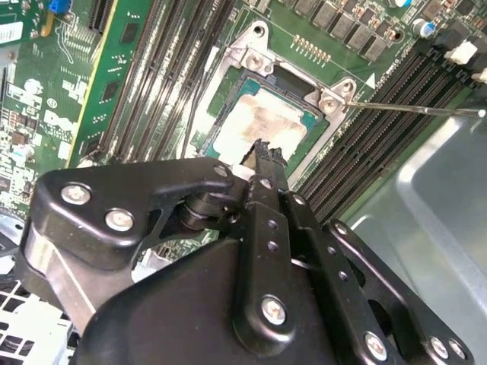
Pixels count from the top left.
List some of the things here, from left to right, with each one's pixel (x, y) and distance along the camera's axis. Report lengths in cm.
cylindrical capacitor: [20, 154]; 18.5 cm
green motherboard: [93, 82]; 12.9 cm
green RAM module: [123, 30]; 12.6 cm
black RAM slot: [373, 144]; 18.1 cm
metal lever rod: [421, 109]; 11.8 cm
cylindrical capacitor: [422, 28]; 13.9 cm
silver metal panel: [428, 223]; 16.0 cm
white plastic connector: [461, 55]; 13.7 cm
white plastic connector: [482, 77]; 14.3 cm

